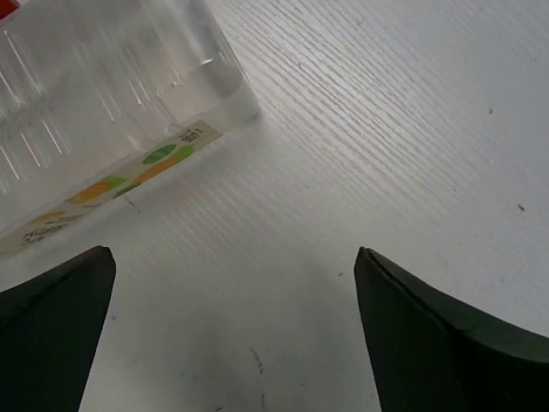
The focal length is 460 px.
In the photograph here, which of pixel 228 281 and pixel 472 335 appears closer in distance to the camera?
pixel 472 335

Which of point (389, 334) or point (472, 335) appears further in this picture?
point (389, 334)

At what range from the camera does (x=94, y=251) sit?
0.443ft

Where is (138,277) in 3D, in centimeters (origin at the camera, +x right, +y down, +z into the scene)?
(-7.7, 4.1, 25.8)

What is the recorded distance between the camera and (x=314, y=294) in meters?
0.250

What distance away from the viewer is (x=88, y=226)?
25.8 cm

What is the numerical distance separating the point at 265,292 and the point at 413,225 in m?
0.087

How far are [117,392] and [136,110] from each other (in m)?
0.174

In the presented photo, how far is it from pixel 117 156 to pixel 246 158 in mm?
82

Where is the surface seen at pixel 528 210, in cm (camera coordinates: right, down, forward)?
(13.0, 0.2, 23.9)

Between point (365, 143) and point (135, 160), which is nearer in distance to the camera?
point (135, 160)

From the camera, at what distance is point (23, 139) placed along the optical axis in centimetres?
18.2

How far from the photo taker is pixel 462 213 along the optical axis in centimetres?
24.2

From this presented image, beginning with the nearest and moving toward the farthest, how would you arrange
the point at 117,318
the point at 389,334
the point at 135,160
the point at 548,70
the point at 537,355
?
the point at 537,355
the point at 389,334
the point at 135,160
the point at 548,70
the point at 117,318

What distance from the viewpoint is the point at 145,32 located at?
173 millimetres

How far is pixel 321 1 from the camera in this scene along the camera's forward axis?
0.798 ft

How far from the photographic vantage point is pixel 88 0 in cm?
17.7

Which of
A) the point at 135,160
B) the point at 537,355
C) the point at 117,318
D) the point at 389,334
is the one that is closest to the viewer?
the point at 537,355

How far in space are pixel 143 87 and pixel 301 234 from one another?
0.117 meters

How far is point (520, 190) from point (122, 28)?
0.205 m

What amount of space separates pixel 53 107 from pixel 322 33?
0.462 feet

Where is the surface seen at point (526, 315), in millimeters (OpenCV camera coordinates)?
(130, 57, 242)

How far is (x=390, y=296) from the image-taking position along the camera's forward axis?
0.375 ft
